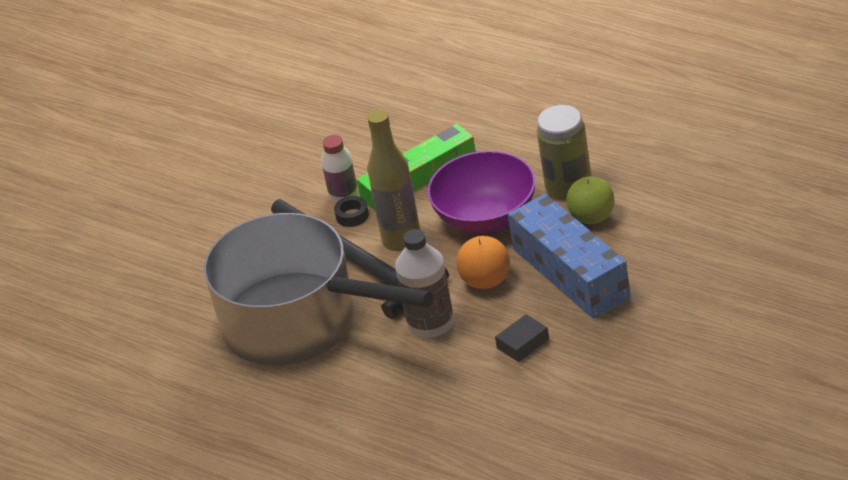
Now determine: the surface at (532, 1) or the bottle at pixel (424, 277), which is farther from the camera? The surface at (532, 1)
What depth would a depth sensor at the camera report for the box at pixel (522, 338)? 12.7 feet
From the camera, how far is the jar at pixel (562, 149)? 13.3 feet
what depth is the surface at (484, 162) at 13.6 feet
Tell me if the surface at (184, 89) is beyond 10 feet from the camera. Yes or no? Yes
